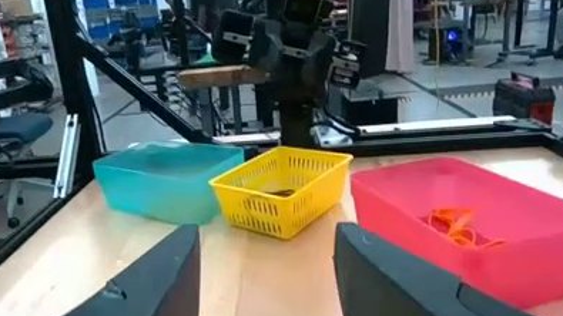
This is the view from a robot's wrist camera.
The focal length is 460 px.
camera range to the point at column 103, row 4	326.9 cm
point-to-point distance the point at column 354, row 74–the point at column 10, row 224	48.3 cm
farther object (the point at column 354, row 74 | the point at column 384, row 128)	the point at column 384, row 128
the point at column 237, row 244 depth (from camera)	47.9 cm
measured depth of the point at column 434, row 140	75.7 cm
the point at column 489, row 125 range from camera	79.3 cm
